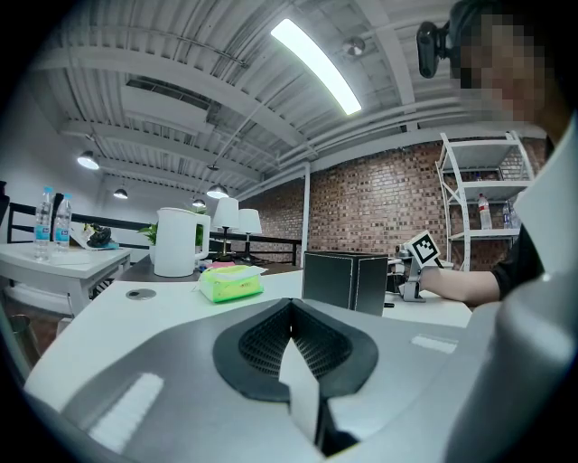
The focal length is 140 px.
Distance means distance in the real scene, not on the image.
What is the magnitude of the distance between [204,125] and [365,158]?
2966 millimetres

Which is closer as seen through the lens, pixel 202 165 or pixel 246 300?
pixel 246 300

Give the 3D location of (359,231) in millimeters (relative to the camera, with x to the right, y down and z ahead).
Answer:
(1250, 16, 2249)

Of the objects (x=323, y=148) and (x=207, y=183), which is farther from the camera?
(x=207, y=183)

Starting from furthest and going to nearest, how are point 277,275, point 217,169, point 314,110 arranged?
point 217,169 → point 314,110 → point 277,275

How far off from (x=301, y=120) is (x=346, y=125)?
827 millimetres

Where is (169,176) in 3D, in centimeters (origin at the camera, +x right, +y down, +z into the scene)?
(-402.1, -182.6, 353.0)

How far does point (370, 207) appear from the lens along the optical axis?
2.165 meters

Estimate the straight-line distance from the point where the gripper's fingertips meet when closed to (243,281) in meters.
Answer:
0.212

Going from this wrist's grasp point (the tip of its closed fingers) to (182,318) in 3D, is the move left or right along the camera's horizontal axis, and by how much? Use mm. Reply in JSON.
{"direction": "left", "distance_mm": 179}

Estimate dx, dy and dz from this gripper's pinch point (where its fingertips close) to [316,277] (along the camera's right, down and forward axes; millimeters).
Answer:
(31, 12, 76)

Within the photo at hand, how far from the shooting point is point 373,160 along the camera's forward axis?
7.145 ft

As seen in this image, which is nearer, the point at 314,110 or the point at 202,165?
the point at 314,110

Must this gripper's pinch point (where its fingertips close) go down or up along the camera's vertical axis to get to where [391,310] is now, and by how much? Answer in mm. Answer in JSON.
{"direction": "down", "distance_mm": 116}

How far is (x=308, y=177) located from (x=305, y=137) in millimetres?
843

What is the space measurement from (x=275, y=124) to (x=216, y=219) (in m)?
2.114

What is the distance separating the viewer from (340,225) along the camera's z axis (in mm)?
2490

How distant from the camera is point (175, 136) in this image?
2.159 meters

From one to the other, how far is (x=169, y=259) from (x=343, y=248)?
2.477 meters

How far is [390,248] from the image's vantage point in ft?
6.206

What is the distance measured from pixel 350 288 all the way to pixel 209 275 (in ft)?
0.887

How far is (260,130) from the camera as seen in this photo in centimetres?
237.8

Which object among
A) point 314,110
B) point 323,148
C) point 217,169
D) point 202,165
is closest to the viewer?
point 314,110

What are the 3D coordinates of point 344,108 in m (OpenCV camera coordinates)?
(0.774, -1.706, 1.447)

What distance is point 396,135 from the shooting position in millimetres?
1834

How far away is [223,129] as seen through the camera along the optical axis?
2.055m

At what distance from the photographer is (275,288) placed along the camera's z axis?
1.266 feet
